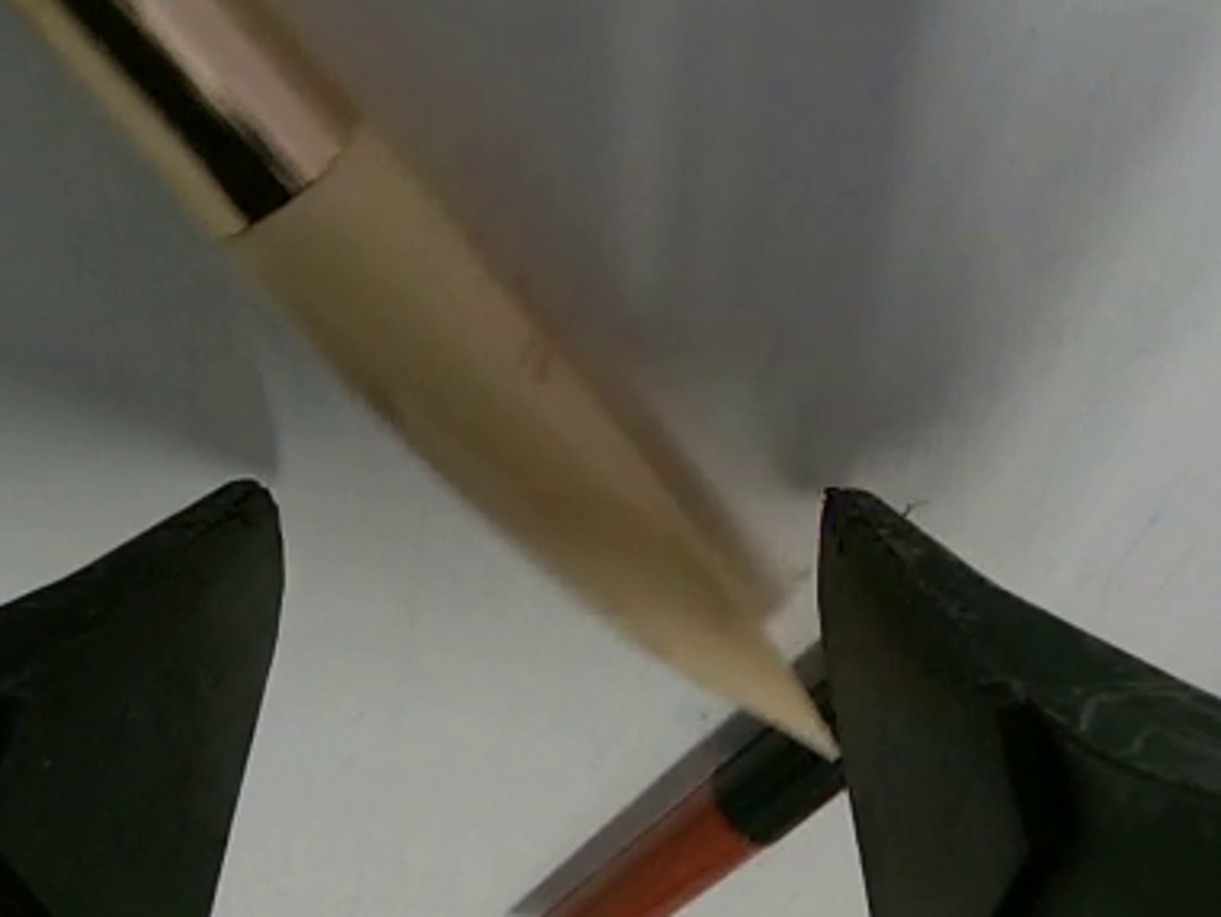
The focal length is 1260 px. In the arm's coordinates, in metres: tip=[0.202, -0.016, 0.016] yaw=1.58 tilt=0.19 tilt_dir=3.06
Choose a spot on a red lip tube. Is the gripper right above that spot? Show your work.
Red lip tube: pixel (661, 873)
Going straight down, the gripper lands at: (543, 512)
Error right in the picture: about 0.016 m
Error up in the picture: about -0.080 m
Picture right, in the arm's axes = (cos(yaw), sin(yaw)) = (cos(1.58), sin(1.58)) = (-0.009, 1.000)
Picture up, in the arm's axes = (-sin(yaw), cos(yaw)) = (-1.000, -0.009)
Move = error right * picture right + error up * picture up = 0.016 * (-0.009, 1.000) + (-0.080) * (-1.000, -0.009) = (0.080, 0.017) m
New position = tip + move = (0.202, -0.016) + (0.080, 0.017) = (0.282, 0.001) m
Length of the move = sqrt(0.080^2 + 0.017^2) = 0.082 m
Lined up (within 0.02 m)? 0.082 >= 0.02, so no
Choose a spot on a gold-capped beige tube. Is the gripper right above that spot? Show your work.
Gold-capped beige tube: pixel (453, 376)
Going straight down, the gripper lands at: (543, 512)
Error right in the picture: about -0.008 m
Error up in the picture: about 0.028 m
Picture right, in the arm's axes = (cos(yaw), sin(yaw)) = (cos(1.58), sin(1.58)) = (-0.009, 1.000)
Picture up, in the arm's axes = (-sin(yaw), cos(yaw)) = (-1.000, -0.009)
Move = error right * picture right + error up * picture up = -0.008 * (-0.009, 1.000) + 0.028 * (-1.000, -0.009) = (-0.028, -0.008) m
New position = tip + move = (0.202, -0.016) + (-0.028, -0.008) = (0.174, -0.024) m
Length of the move = sqrt((-0.028)^2 + (-0.008)^2) = 0.029 m
Lined up (within 0.02 m)? 0.029 >= 0.02, so no
